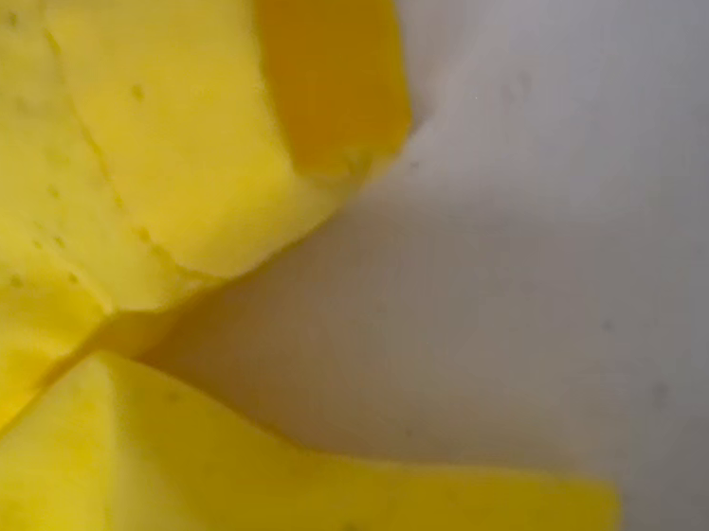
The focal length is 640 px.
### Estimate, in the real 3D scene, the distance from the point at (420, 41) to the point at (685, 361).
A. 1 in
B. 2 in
B

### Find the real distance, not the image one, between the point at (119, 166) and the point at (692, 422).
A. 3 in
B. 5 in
A

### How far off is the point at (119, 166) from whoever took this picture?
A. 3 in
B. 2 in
A

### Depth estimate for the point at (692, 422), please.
3 in.

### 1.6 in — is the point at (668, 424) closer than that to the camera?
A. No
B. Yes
A

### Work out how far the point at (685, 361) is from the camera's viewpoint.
3 in.

